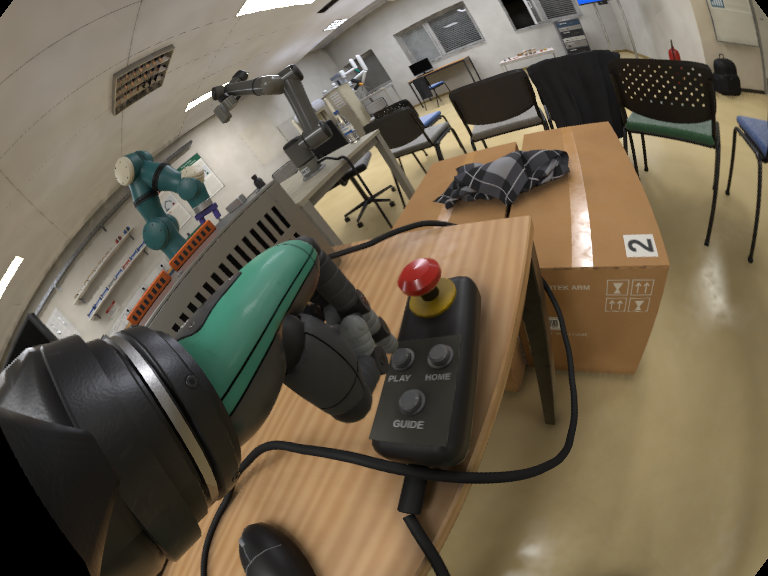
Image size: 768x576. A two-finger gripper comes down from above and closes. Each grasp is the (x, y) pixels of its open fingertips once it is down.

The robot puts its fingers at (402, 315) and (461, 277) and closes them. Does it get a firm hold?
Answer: Yes

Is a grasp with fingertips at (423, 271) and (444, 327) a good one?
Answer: Yes

